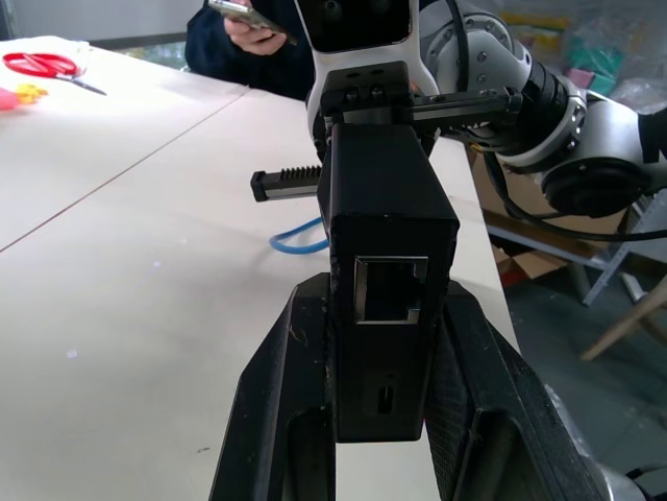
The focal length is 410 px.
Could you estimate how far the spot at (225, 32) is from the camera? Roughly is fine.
74 cm

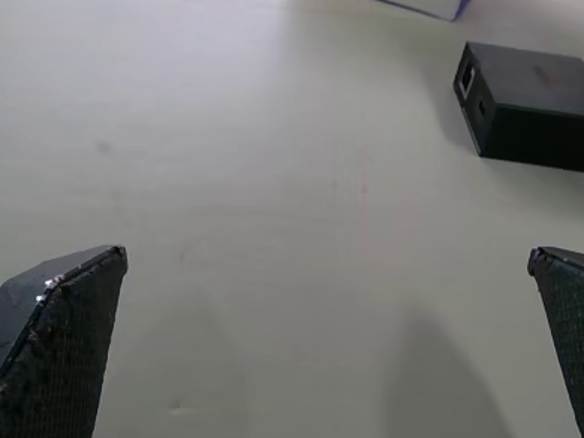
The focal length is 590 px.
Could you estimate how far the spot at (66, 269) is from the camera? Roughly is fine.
8 cm

